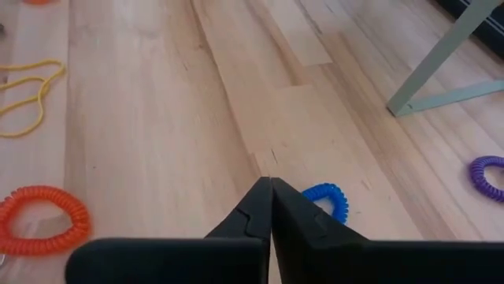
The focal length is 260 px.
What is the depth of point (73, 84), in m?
0.228
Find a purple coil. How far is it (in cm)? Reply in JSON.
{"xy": [487, 161], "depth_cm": 23.8}
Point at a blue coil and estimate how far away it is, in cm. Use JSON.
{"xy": [324, 190], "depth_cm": 19.8}
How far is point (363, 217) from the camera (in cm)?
20.0
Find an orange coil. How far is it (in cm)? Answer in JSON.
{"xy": [14, 245], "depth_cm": 15.2}
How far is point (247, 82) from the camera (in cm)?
25.9
